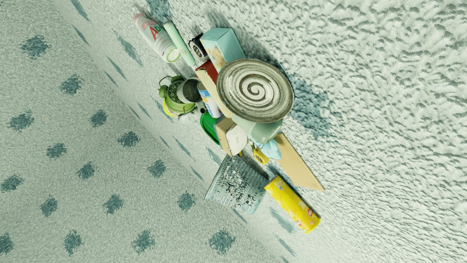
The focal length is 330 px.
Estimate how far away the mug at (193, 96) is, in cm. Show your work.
Opposite edges: (193, 77), (201, 113)
Physical size ≈ 12.5 cm
Size in pixels = √((201 - 193)² + (113 - 77)²) = 37 px
Distance from the camera = focal length × physical size / size in pixels = 330 × 12.5 / 37 = 111.5 cm
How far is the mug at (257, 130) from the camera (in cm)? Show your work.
Opposite edges: (231, 118), (282, 124)
Physical size ≈ 13.0 cm
Size in pixels = √((282 - 231)² + (124 - 118)²) = 51 px
Distance from the camera = focal length × physical size / size in pixels = 330 × 13.0 / 51 = 84.1 cm
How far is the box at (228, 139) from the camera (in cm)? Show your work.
Opposite edges: (216, 122), (242, 149)
Physical size ≈ 12.4 cm
Size in pixels = √((242 - 216)² + (149 - 122)²) = 37 px
Distance from the camera = focal length × physical size / size in pixels = 330 × 12.4 / 37 = 110.6 cm
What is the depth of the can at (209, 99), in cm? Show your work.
Opposite edges: (197, 83), (219, 118)
Physical size ≈ 12.9 cm
Size in pixels = √((219 - 197)² + (118 - 83)²) = 41 px
Distance from the camera = focal length × physical size / size in pixels = 330 × 12.9 / 41 = 103.8 cm
